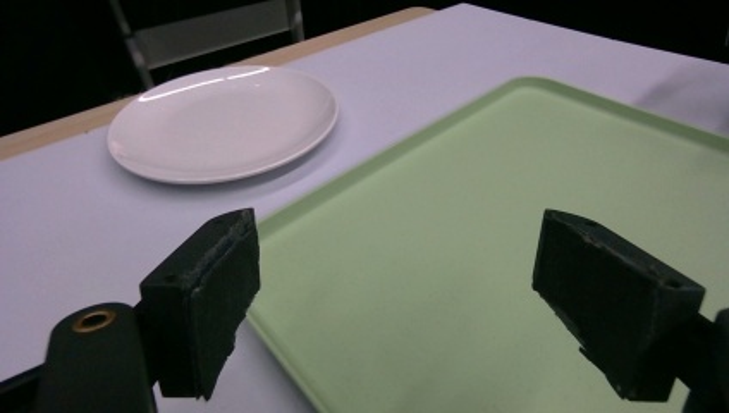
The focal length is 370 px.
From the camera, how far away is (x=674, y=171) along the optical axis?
0.308 m

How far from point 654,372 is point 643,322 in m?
0.010

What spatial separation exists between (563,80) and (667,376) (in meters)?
0.442

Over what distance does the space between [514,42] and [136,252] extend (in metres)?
0.518

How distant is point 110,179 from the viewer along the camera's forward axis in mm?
309

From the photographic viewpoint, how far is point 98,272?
0.793 feet

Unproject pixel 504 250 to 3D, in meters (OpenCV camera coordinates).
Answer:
(0.093, 0.029, 0.249)

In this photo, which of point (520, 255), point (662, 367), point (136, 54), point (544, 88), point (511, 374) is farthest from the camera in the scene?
point (136, 54)

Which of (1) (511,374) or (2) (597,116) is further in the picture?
(2) (597,116)

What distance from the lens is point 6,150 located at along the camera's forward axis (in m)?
0.367

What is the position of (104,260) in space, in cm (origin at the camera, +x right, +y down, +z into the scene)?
(-17.5, 3.6, 24.9)

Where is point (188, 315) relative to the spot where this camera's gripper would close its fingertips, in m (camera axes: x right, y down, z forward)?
(-0.040, 0.011, -0.050)

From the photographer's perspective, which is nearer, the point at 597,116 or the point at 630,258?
the point at 630,258

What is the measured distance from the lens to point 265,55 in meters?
0.547

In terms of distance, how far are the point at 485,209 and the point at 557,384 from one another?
0.415ft

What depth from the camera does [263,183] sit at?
1.001 ft

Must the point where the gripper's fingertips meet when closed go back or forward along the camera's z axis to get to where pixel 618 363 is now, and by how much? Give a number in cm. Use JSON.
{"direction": "back", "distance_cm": 4.0}

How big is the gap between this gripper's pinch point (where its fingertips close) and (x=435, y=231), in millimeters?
154

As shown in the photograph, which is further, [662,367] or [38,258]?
[38,258]

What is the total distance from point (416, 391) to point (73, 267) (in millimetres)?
233

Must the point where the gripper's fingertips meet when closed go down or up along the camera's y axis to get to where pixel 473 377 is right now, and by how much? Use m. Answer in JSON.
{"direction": "down", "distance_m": 0.080}

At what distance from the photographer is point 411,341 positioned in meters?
0.204

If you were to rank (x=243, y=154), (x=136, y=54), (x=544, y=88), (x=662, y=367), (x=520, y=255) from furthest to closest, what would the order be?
(x=136, y=54)
(x=544, y=88)
(x=243, y=154)
(x=520, y=255)
(x=662, y=367)

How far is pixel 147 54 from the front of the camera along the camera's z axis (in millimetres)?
1436

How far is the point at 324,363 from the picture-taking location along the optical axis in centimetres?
19.5

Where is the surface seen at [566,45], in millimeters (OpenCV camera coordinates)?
(276, -221, 507)

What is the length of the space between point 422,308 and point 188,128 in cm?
28.4
